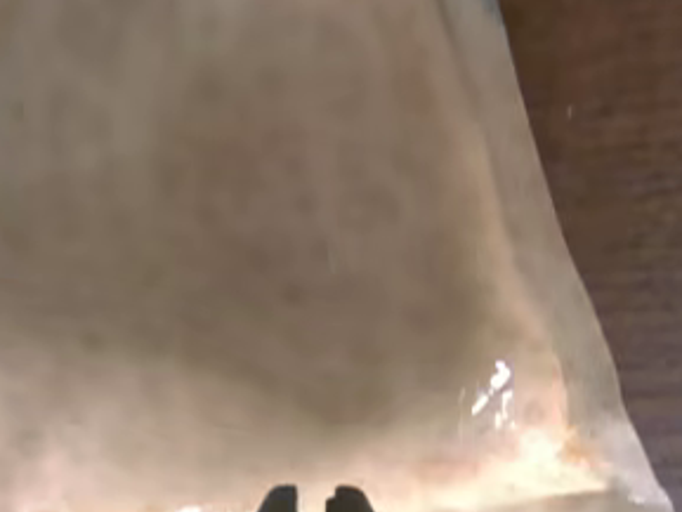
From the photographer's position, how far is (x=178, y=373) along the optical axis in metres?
0.123

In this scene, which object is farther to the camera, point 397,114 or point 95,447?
point 95,447

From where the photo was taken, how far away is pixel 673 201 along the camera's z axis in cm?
11.2

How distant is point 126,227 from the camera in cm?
11.8

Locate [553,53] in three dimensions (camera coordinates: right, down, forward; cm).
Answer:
(3.1, -3.0, 11.4)

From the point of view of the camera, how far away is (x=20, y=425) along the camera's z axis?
0.435 ft

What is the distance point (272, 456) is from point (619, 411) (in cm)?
5.4

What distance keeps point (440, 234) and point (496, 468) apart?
1.44 inches

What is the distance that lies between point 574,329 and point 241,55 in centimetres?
6.3

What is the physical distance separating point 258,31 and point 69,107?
32mm

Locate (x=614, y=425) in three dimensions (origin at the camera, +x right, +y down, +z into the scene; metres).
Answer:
(0.041, 0.025, 0.116)

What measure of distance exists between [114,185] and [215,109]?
21mm

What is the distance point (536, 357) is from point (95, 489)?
78 mm

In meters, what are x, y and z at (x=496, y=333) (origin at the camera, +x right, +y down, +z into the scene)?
(0.023, 0.011, 0.113)

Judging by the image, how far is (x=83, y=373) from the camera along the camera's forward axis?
127mm

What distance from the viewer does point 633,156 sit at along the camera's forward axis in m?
0.113

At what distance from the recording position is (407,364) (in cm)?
11.4

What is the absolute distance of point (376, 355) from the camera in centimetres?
11.5

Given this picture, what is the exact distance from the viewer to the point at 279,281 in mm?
115
